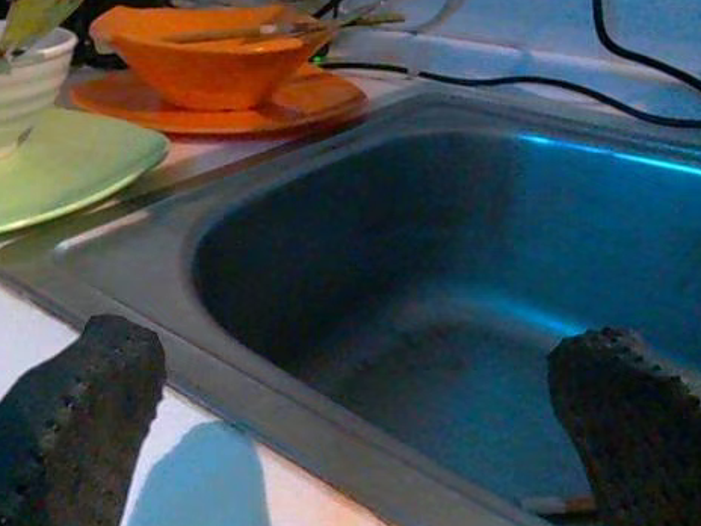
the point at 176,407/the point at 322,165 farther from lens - The point at 322,165
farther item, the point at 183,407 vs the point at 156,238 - The point at 156,238
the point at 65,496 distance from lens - 6.5 cm
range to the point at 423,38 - 58.6 cm
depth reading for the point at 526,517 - 15.8 cm
